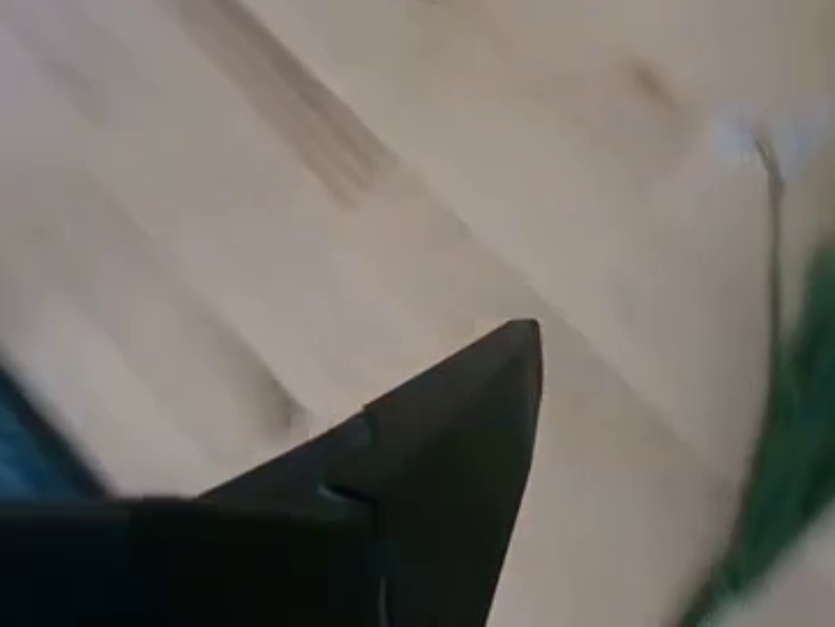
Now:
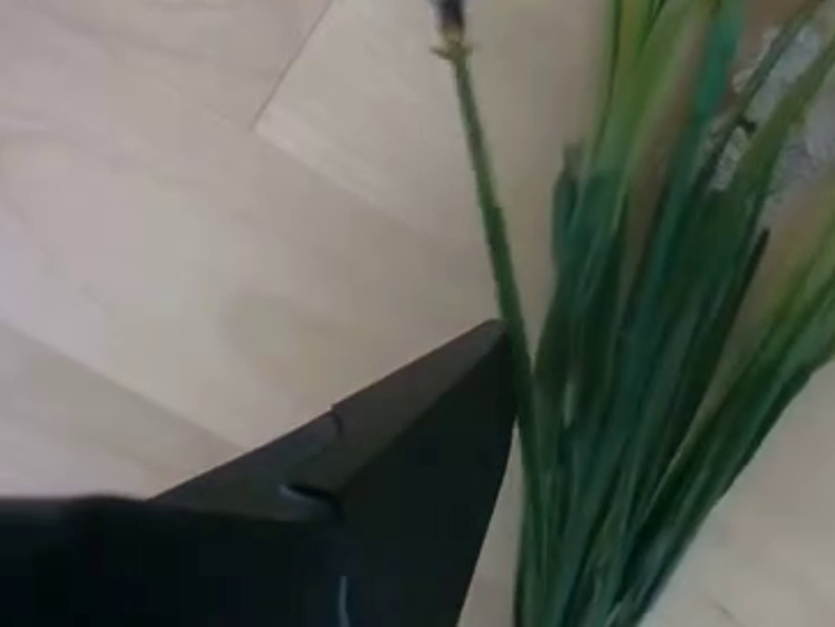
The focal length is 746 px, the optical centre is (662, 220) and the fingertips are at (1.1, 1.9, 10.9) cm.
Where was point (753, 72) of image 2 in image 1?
out of view
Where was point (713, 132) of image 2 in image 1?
out of view
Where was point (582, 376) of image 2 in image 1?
[803, 379]
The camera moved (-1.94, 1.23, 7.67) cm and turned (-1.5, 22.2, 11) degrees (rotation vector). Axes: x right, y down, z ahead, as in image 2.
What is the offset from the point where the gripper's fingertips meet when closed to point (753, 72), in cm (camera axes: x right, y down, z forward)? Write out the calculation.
In image 1: out of view, so can't triangulate
Depth ~ 11.9 cm
Right of the camera = (x - centre x) * depth / focal length = (753 - 662) * 11.9 / 746 = 1.5 cm
Down from the camera = (y - centre y) * depth / focal length = (72 - 220) * 11.9 / 746 = -2.4 cm
Offset = (right, down, depth) - fingertips = (1.5, -2.4, 11.9) - (1.1, 1.9, 10.9) = (0.4, -4.3, 1.0) cm
Between the fingers? no
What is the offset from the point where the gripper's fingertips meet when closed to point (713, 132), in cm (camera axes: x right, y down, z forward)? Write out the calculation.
In image 1: out of view, so can't triangulate
Depth ~ 12.2 cm
Right of the camera = (x - centre x) * depth / focal length = (713 - 662) * 12.2 / 746 = 0.8 cm
Down from the camera = (y - centre y) * depth / focal length = (132 - 220) * 12.2 / 746 = -1.4 cm
Offset = (right, down, depth) - fingertips = (0.8, -1.4, 12.2) - (1.1, 1.9, 10.9) = (-0.3, -3.3, 1.3) cm
Between the fingers? no
